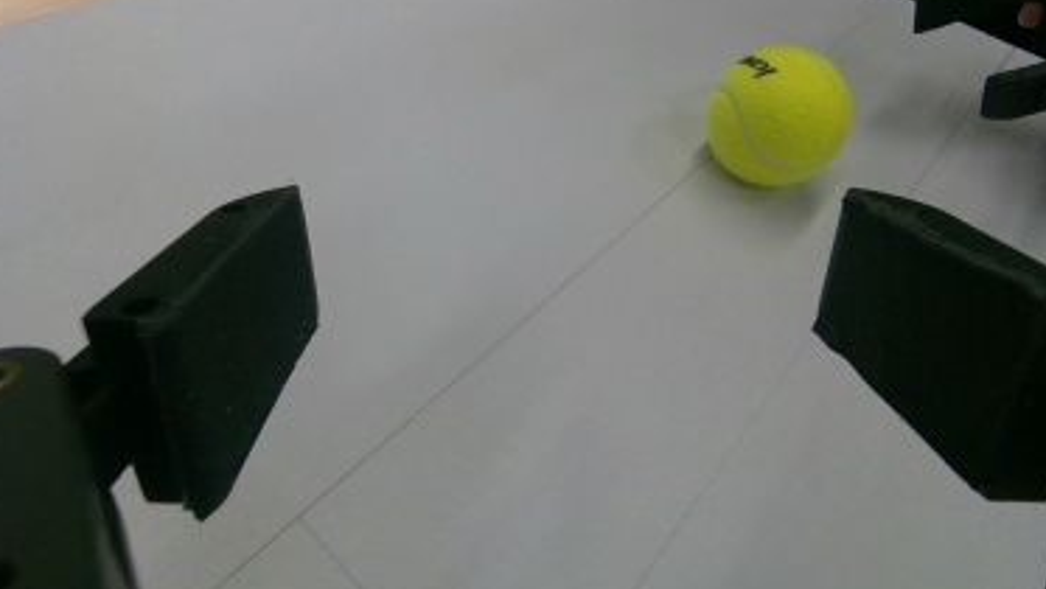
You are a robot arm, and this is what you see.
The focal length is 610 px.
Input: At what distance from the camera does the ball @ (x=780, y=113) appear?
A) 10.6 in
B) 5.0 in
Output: A) 10.6 in
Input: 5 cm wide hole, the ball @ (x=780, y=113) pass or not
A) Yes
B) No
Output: B) No
